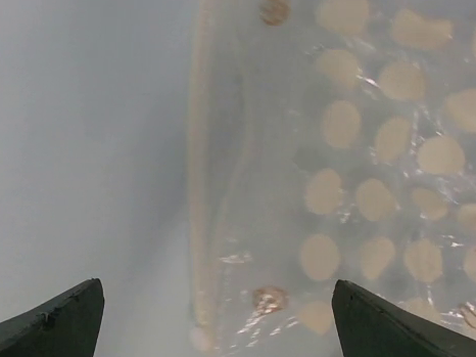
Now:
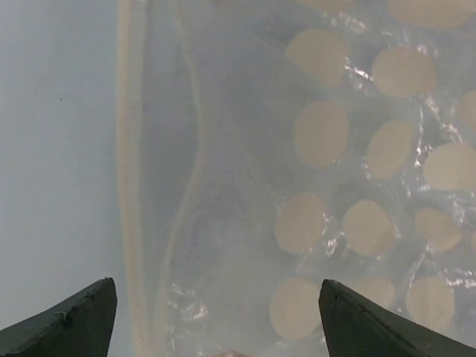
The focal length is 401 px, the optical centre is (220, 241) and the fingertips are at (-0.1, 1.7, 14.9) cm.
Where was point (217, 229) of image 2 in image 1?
[260, 194]
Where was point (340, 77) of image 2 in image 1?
[355, 84]
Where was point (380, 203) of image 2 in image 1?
[384, 181]
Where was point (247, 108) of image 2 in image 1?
[285, 105]
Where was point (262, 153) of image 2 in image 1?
[295, 139]
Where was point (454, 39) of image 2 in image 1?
[437, 57]
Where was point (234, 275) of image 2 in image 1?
[272, 230]
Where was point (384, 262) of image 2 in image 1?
[387, 227]
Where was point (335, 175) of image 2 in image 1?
[350, 158]
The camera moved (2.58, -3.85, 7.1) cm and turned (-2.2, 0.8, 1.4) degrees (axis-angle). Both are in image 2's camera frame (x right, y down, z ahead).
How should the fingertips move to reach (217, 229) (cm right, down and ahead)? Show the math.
Match in image 1: (260, 194)
Lens distortion: small
With the camera's turn undone = (260, 194) rotated by (2.2, -0.8, -1.4) degrees = (253, 177)
Parallax in y = 177 − 229 = -52 px
Pixels from centre = 177 − 241 = -64 px
Depth = (focal length × move down − pixels from centre × move ahead) ÷ parallax = (401 × (-3.85) − (-64) × 7.1) ÷ (-52) = (-1543.85 − (-454.4)) ÷ (-52) = -1089.45 ÷ (-52) = 21.0 cm
Right of the camera = (x − centre x) × depth ÷ focal length = (217 − 220) × 21.0 ÷ 401 = -0.2 cm
Down from the camera = (y − centre y) × depth ÷ focal length = (229 − 241) × 21.0 ÷ 401 = -0.6 cm
Offset = (right, down, depth) − fingertips = (-0.2, -0.6, 21.0) − (-0.1, 1.7, 14.9) = (-0.1, -2.3, 6.1) cm
Is that point where the fingertips would close? no
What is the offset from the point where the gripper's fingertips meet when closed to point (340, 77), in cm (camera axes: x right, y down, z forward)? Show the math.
Match in image 1: (355, 84)
Lens distortion: small
With the camera's turn undone = (355, 84) rotated by (2.2, -0.8, -1.4) degrees = (347, 63)
Parallax in y = 63 − 77 = -14 px
Pixels from centre = 63 − 241 = -178 px
Depth = (focal length × move down − pixels from centre × move ahead) ÷ parallax = (401 × (-3.85) − (-178) × 7.1) ÷ (-14) = (-1543.85 − (-1263.8)) ÷ (-14) = -280.05 ÷ (-14) = 20.0 cm
Right of the camera = (x − centre x) × depth ÷ focal length = (340 − 220) × 20.0 ÷ 401 = 6.0 cm
Down from the camera = (y − centre y) × depth ÷ focal length = (77 − 241) × 20.0 ÷ 401 = -8.2 cm
Offset = (right, down, depth) − fingertips = (6.0, -8.2, 20.0) − (-0.1, 1.7, 14.9) = (6.1, -9.9, 5.1) cm
Is that point where the fingertips would close? no
